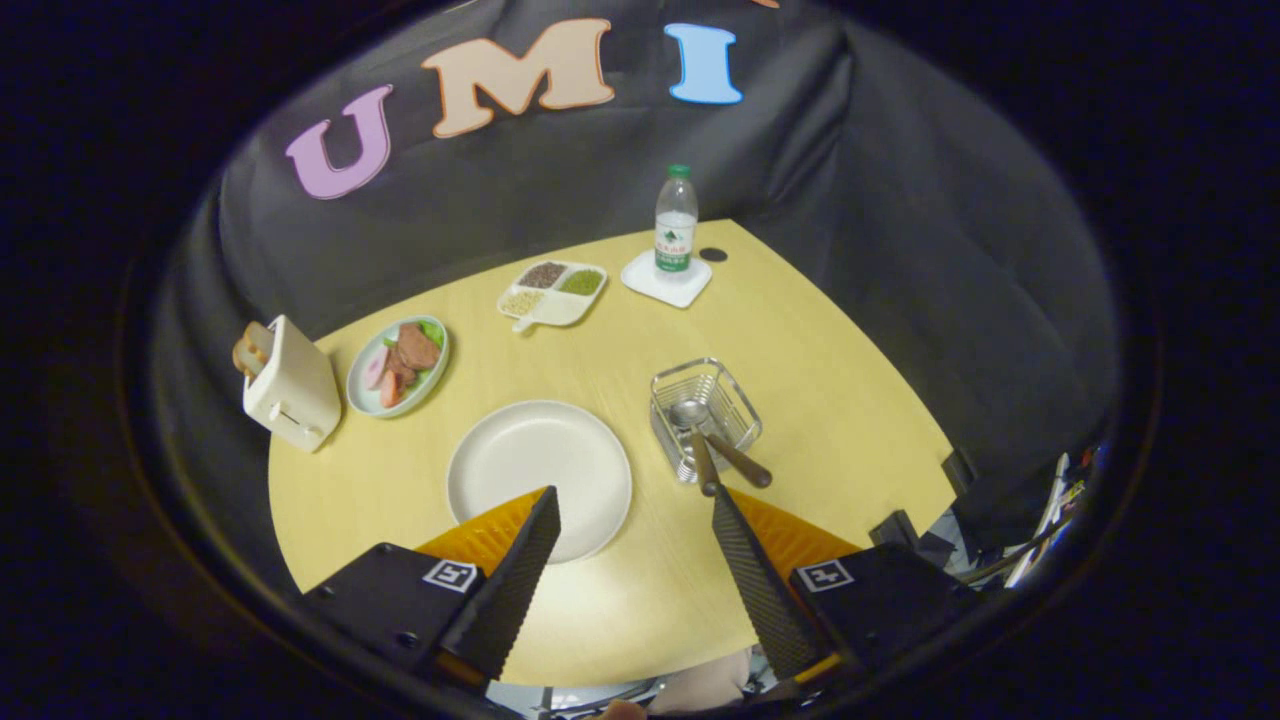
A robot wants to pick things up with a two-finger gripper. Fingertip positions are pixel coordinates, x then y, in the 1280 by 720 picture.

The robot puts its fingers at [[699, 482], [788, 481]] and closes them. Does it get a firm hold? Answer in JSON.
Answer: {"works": true}

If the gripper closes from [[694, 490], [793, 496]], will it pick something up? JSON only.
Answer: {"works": true}

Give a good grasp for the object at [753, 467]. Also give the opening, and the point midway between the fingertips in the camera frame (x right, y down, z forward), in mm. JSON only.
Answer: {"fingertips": [[697, 483], [784, 466]], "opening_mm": 55, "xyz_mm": [55, 66, 173]}

